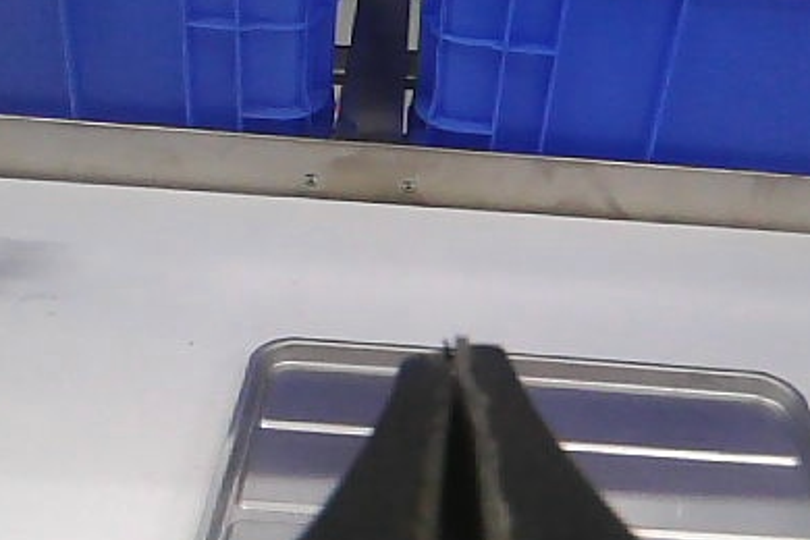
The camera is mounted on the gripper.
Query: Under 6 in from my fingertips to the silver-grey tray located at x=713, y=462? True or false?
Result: false
